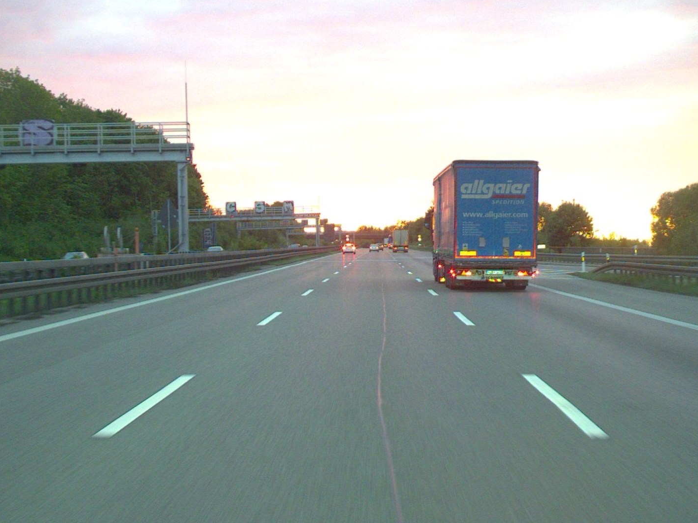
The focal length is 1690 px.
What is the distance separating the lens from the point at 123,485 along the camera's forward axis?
420 inches

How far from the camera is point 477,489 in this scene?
10.4m

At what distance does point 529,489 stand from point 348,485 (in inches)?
46.2

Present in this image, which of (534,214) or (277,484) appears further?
(534,214)

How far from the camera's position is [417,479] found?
1092cm

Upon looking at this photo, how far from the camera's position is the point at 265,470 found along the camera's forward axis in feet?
37.1

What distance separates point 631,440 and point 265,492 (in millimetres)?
3837

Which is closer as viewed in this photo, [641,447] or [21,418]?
[641,447]

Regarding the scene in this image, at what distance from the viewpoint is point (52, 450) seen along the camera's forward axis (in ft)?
40.7

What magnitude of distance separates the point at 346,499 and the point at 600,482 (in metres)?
1.83

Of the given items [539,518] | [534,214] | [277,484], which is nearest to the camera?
[539,518]

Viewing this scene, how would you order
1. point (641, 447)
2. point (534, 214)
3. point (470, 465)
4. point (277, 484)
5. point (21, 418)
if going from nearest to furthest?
1. point (277, 484)
2. point (470, 465)
3. point (641, 447)
4. point (21, 418)
5. point (534, 214)

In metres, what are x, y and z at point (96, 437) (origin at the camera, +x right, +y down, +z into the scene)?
(-1.96, 1.36, 13.18)

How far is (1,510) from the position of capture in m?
9.63

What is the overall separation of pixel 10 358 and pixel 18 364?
115cm

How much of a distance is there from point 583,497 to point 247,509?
2.06 metres

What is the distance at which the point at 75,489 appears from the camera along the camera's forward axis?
10470 mm

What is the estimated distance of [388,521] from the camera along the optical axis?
9187 millimetres

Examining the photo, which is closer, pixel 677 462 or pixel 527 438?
pixel 677 462

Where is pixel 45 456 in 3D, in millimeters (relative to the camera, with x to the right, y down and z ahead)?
(-2146, 1371, 11991)

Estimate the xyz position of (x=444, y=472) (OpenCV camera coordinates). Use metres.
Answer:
(0.63, 1.40, 11.24)

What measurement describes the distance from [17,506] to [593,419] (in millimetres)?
6149

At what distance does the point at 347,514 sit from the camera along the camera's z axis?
942cm
